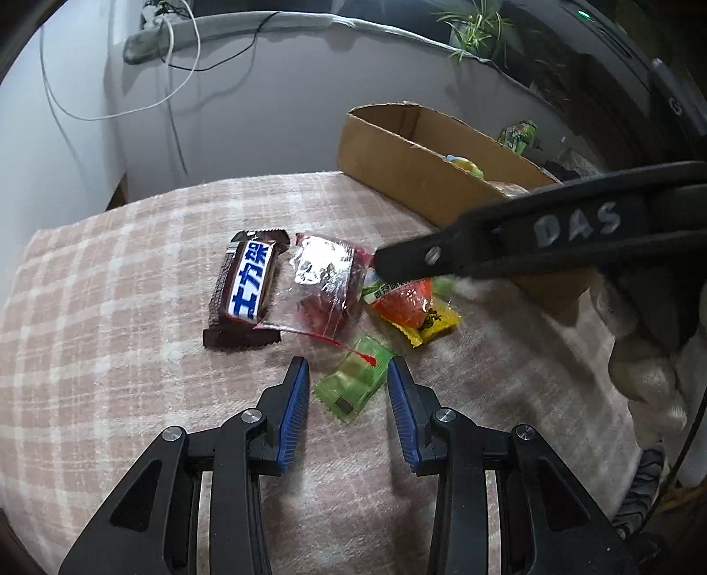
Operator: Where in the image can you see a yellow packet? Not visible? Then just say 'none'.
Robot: (435, 325)
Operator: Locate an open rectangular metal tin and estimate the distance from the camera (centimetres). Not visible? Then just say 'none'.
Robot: none
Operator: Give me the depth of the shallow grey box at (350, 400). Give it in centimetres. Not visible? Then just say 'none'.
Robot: none
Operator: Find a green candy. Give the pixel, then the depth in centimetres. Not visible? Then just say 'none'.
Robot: (354, 383), 12.7 centimeters
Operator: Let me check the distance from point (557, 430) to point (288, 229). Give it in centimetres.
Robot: Roughly 23.2 centimeters in a straight line.
